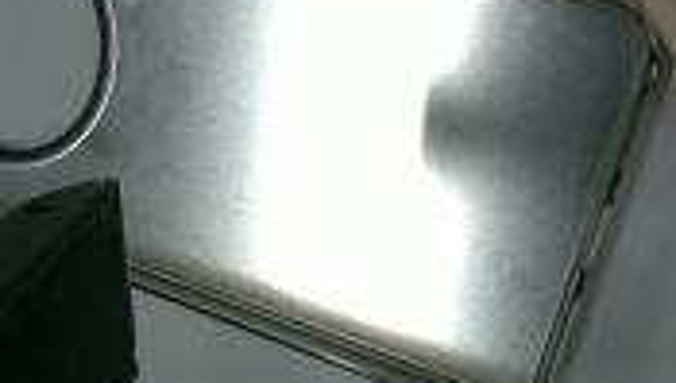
**Question:** What distance is point (164, 141) from the camera at?
[A] 51cm
[B] 30cm
[C] 10cm
[D] 18cm
**Answer:** D

**Question:** In this picture, how far from the camera is point (106, 261)?
[A] 18cm
[B] 4cm
[C] 9cm
[D] 36cm
**Answer:** C

**Question:** How far apart, point to point, are point (59, 350) and point (647, 137)?
[A] 3cm
[B] 5cm
[C] 10cm
**Answer:** C

**Question:** Is point (477, 94) or is point (59, 350) the farther one from the camera?
[A] point (59, 350)
[B] point (477, 94)
**Answer:** B

**Question:** Compute the depth of point (647, 137) in camera coordinates.
[A] 3cm
[B] 7cm
[C] 1cm
[D] 14cm
**Answer:** D

**Question:** Between point (106, 261) and point (152, 106), how far is it?
[A] 3cm
[B] 9cm
[C] 17cm
[D] 5cm
**Answer:** B

**Question:** Judge whether point (419, 303) lies more than 36cm away from the camera.
[A] Yes
[B] No
**Answer:** B

**Question:** Tell me the distance from the viewpoint to point (152, 106).
[A] 11cm
[B] 28cm
[C] 18cm
**Answer:** C

